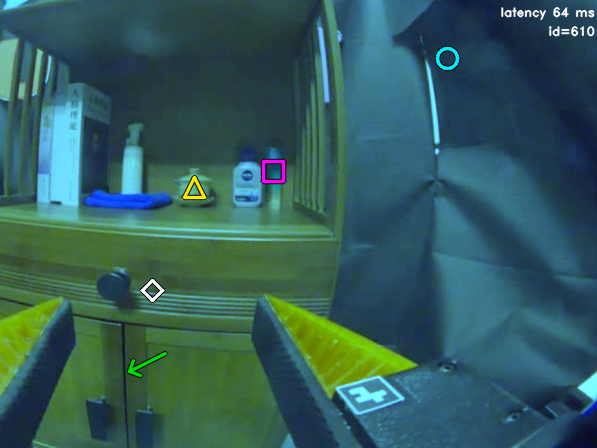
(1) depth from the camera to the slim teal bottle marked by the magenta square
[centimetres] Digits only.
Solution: 77.5
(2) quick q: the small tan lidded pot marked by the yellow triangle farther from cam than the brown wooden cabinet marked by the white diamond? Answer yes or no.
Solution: Yes.
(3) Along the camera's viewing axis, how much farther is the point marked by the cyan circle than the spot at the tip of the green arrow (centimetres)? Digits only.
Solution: 48.9
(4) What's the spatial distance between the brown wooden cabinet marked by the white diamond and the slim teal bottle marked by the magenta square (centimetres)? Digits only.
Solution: 43.8
